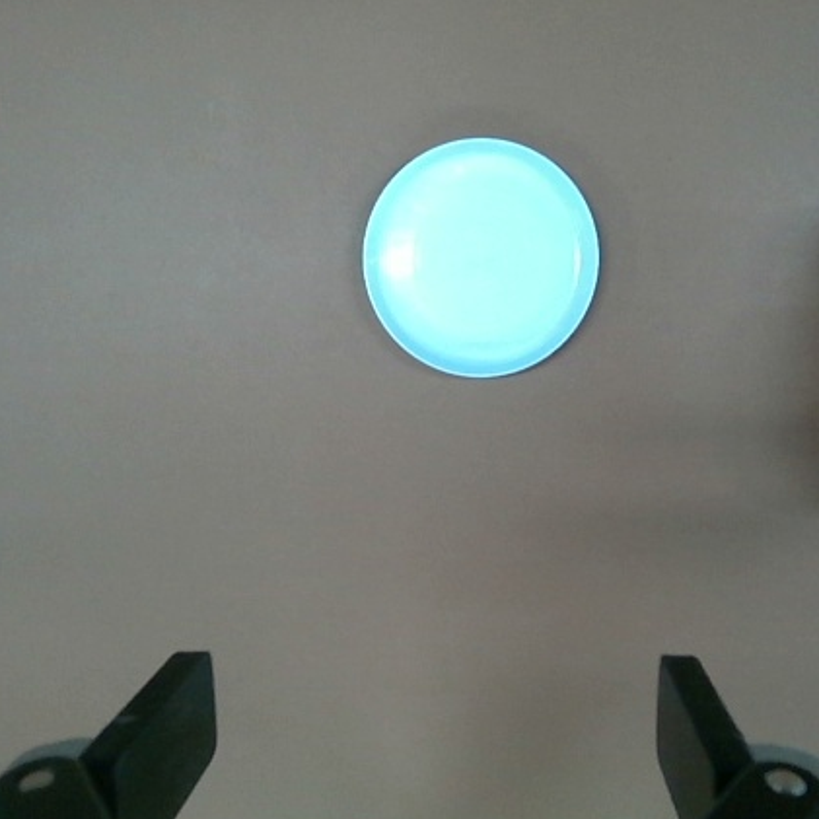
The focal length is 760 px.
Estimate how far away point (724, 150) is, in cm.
60.0
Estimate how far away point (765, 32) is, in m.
0.588
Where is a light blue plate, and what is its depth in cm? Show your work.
Position in the image: (483, 234)
Edge pixels: (481, 139), (481, 376)
Apparent size = 376 − 139 = 237 px
True size ≈ 18.5 cm
Depth = focal length × true size / apparent size = 760 × 18.5 / 237 = 59.3 cm
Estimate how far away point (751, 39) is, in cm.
58.9
